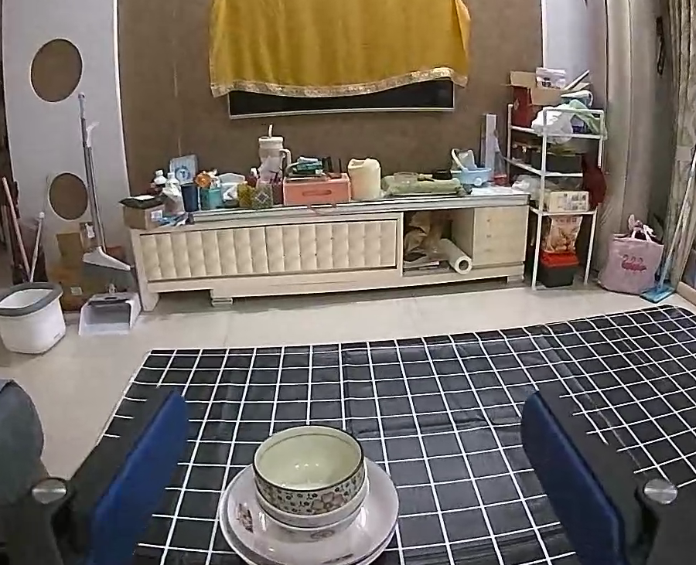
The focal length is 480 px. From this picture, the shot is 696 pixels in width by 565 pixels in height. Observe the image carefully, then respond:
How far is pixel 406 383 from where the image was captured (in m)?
0.740

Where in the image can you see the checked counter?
(422,376)

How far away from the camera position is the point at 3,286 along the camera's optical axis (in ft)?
7.521

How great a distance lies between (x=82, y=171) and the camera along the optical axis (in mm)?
2069

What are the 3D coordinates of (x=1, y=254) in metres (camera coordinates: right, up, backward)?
(-2.606, 0.177, -2.860)

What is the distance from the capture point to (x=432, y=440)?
0.611m

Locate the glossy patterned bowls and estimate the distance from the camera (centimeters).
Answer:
(310, 473), 40.2 centimeters

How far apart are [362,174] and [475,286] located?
74.3 cm

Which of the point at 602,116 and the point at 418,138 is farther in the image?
the point at 418,138

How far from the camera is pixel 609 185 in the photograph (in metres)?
1.971

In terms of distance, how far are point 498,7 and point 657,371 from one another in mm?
1992

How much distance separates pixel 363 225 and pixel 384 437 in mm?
1411

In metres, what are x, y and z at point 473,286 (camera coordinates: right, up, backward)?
(0.582, -0.020, -2.147)

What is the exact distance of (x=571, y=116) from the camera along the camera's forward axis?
1.826 meters

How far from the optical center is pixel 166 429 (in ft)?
0.384

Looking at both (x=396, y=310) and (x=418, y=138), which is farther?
(x=418, y=138)

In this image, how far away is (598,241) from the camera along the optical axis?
2055 millimetres

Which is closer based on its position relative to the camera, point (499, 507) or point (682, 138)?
point (499, 507)

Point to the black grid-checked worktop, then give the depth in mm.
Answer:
(499, 399), 683 mm

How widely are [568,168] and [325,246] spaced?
3.725 ft
